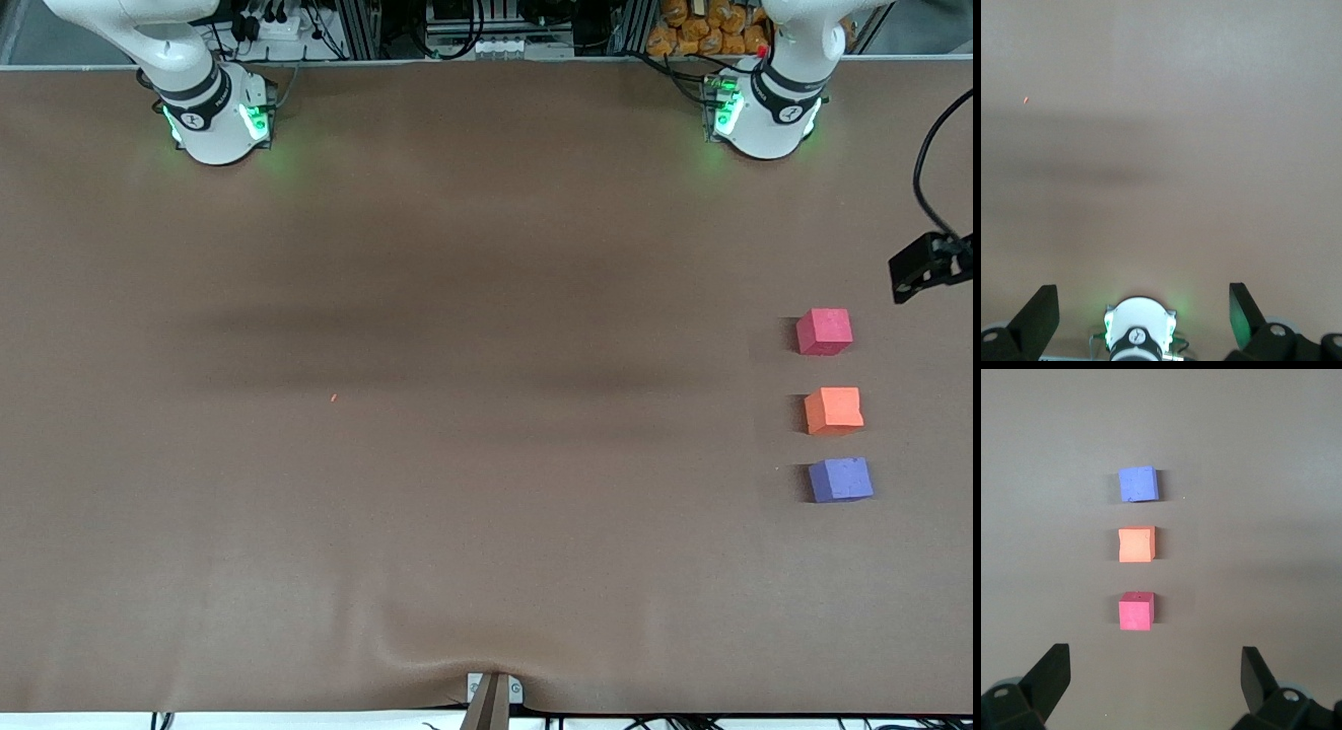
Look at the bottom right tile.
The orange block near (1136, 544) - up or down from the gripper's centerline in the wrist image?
up
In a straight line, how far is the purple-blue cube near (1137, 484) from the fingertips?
40.7 cm
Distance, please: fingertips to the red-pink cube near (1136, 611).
41.0 cm
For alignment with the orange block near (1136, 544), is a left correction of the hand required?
yes
